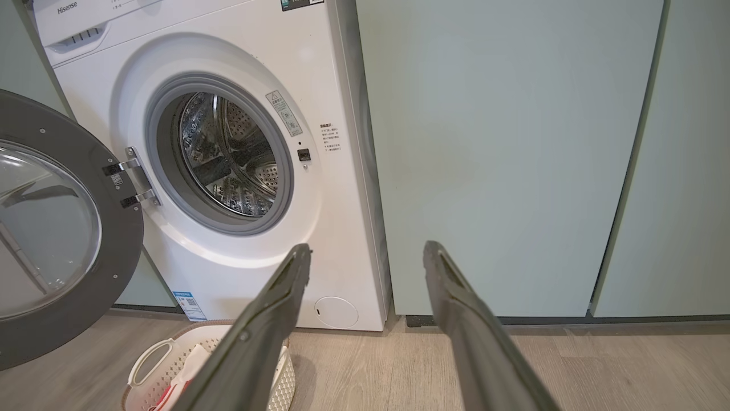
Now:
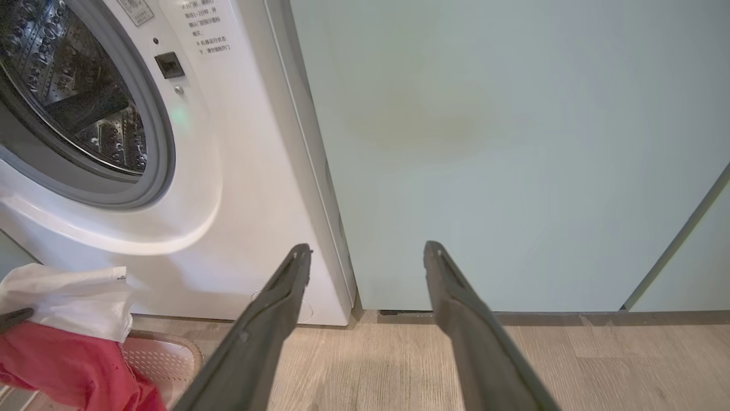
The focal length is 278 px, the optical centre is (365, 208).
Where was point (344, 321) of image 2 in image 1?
[381, 327]
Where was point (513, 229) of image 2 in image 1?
[493, 248]
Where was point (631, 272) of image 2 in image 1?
[582, 281]
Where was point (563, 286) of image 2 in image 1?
[537, 293]
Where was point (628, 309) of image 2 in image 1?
[593, 315]
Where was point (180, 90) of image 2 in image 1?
[306, 167]
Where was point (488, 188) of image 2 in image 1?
[474, 220]
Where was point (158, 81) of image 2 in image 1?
[294, 162]
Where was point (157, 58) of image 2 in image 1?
[298, 151]
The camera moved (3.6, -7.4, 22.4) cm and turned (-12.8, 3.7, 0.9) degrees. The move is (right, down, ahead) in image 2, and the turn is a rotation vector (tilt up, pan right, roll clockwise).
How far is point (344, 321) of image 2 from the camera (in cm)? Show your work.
Same point in image 1: (381, 327)
Lens distortion: small
With the camera's turn undone = (381, 327) rotated by (12.8, -3.7, -0.9) degrees = (364, 259)
Disparity in y = 259 - 321 = -62 px
Pixels from centre = 259 - 208 = 51 px
Depth = (focal length * move down - pixels from centre * move ahead) / disparity = (278 * (-7.4) - 51 * 22.4) / (-62) = (-2057.2 - 1142.4) / (-62) = -3199.6 / (-62) = 51.6 cm
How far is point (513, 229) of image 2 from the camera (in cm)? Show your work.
Same point in image 1: (493, 248)
Lens distortion: small
With the camera's turn undone = (493, 248) rotated by (12.8, -3.7, -0.9) degrees = (471, 184)
Disparity in y = 184 - 229 = -45 px
Pixels from centre = 184 - 208 = -24 px
Depth = (focal length * move down - pixels from centre * move ahead) / disparity = (278 * (-7.4) - (-24) * 22.4) / (-45) = (-2057.2 - (-537.6)) / (-45) = -1519.6 / (-45) = 33.8 cm
